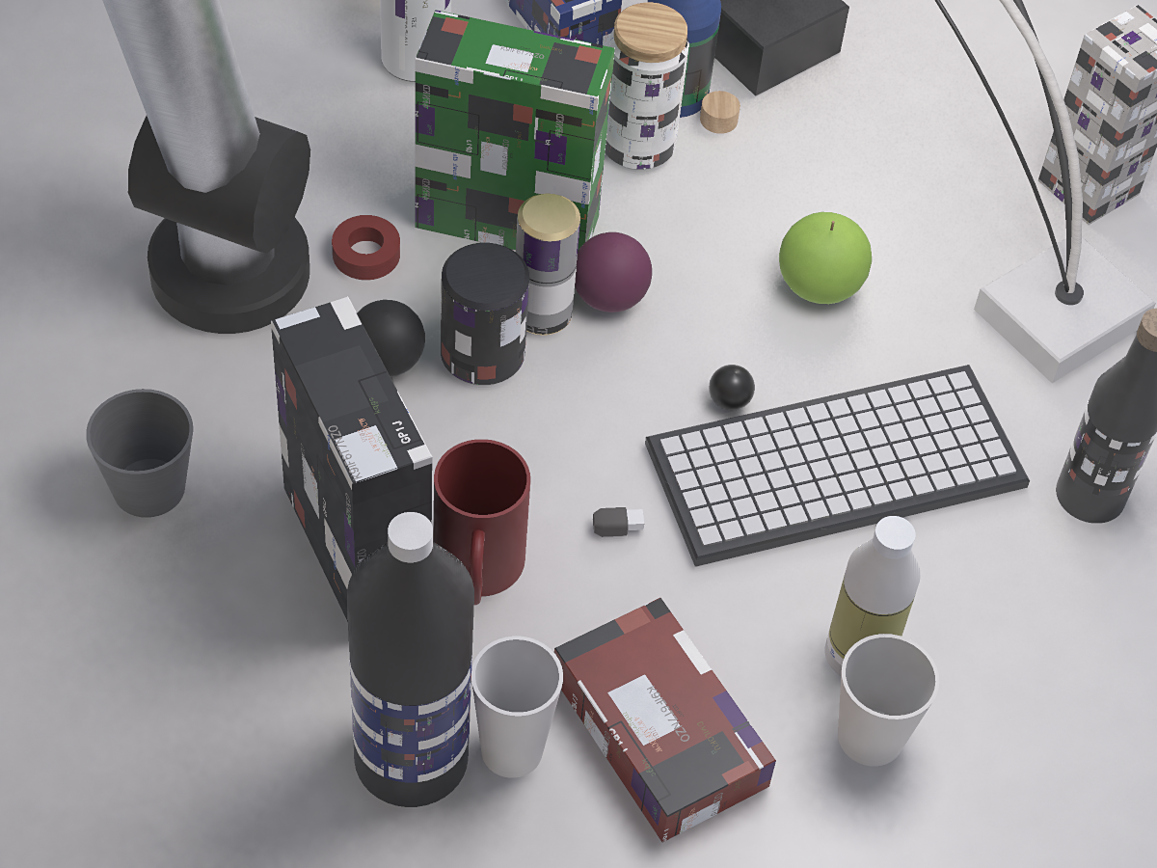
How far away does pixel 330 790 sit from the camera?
175.4cm

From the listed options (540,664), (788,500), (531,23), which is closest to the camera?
(540,664)

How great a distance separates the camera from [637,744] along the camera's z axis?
1743mm

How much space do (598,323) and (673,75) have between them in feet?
0.77

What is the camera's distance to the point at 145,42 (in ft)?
5.56

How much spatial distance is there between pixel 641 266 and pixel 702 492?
0.715ft

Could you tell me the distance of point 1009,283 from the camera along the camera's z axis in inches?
80.82

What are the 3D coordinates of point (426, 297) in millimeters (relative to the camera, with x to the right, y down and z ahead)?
(-135, -121, 2048)

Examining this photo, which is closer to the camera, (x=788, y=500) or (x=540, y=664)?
(x=540, y=664)

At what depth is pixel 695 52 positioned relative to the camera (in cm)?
213.1

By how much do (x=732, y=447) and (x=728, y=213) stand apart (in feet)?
0.92

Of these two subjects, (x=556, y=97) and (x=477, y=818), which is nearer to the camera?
(x=477, y=818)

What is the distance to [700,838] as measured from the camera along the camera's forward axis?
1747 mm

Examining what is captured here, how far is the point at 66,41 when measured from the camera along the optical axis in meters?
2.21

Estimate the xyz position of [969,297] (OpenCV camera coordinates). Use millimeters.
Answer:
(354, -124, 2084)

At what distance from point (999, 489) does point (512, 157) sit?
0.50 metres

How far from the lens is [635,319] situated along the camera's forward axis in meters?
2.05
